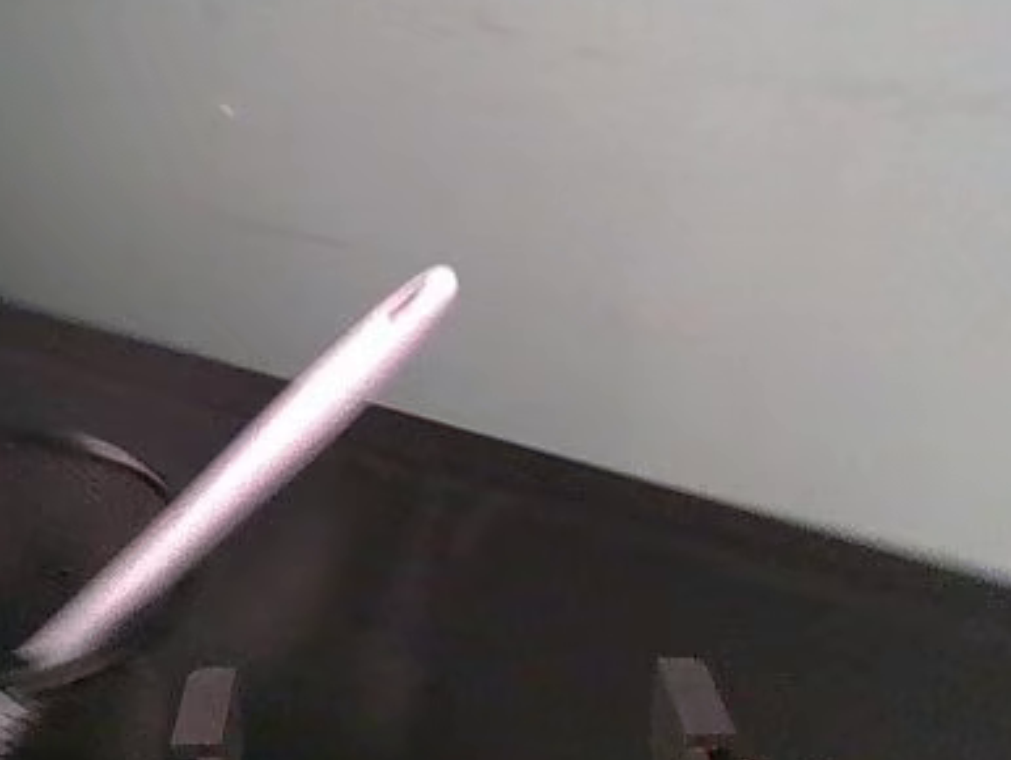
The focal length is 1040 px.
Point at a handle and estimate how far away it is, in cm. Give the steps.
Location: (333, 391)
Opposite edges: (225, 452), (269, 497)
Apparent size = √((269 - 225)² + (497 - 452)²) = 63 px
Real size ≈ 1.3 cm
Distance from the camera = focal length · real size / apparent size = 1040 · 1.3 / 63 = 21.5 cm
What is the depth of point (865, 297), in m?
0.706
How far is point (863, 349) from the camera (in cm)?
72.0
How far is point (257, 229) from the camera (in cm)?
82.6
